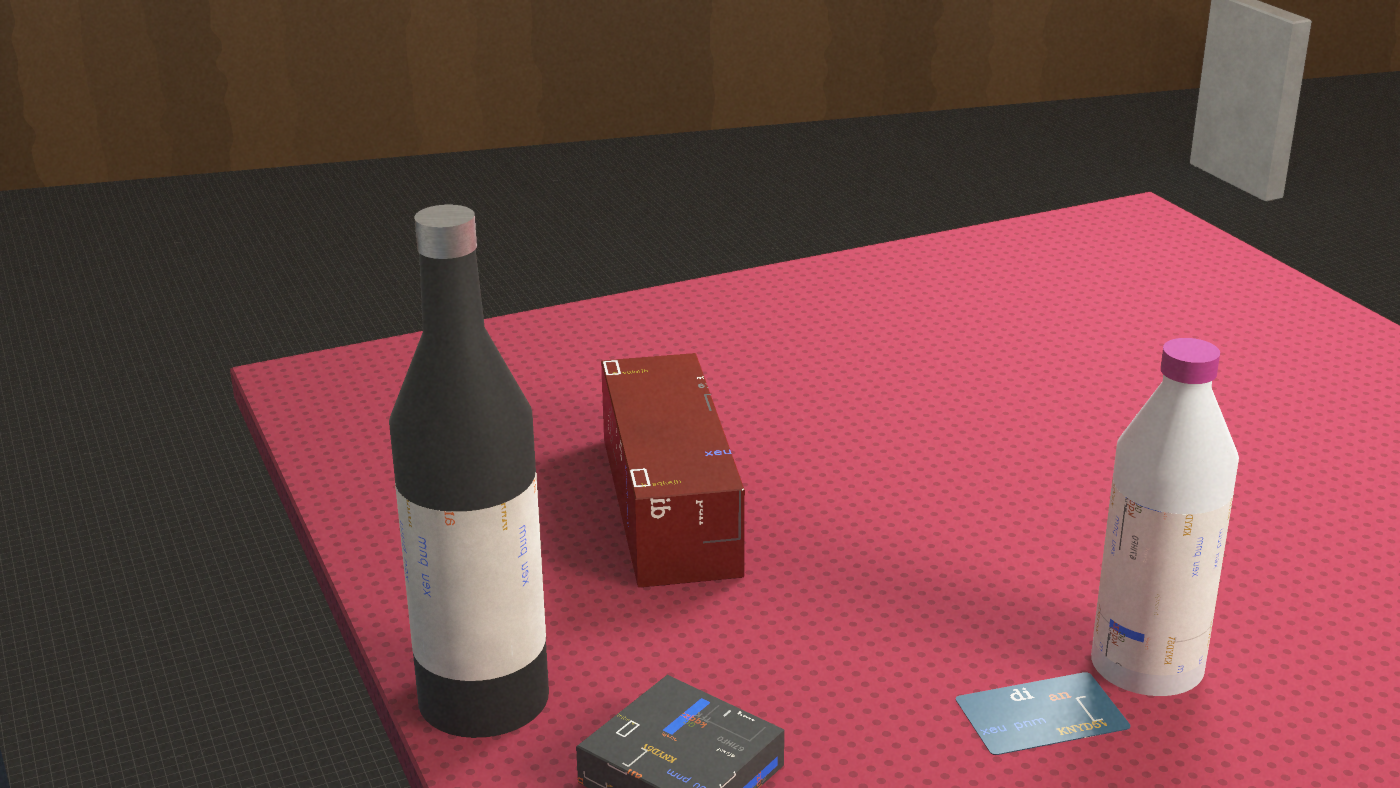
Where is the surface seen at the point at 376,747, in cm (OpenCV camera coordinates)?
(-43.7, 47.7, 234.5)

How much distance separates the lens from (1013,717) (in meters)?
0.99

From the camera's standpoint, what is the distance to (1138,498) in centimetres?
95.9

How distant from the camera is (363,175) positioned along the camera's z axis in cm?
424.8

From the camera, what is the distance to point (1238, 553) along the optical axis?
3.743 ft

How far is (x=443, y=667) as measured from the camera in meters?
0.96

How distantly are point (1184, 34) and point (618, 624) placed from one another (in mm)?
4043

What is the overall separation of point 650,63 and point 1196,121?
53.35 inches

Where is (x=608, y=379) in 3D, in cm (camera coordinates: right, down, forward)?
(-6.4, -1.0, 122.0)

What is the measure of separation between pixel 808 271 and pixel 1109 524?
599 mm

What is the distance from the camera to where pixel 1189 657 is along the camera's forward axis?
1.00 metres

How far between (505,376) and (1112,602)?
1.228 ft

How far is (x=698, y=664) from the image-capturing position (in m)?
1.04

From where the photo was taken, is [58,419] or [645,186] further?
[645,186]

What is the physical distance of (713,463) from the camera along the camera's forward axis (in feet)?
3.66

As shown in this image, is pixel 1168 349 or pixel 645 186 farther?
pixel 645 186

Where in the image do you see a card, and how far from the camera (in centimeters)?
[1041,713], 99.5 centimeters

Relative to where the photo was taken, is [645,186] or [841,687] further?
[645,186]
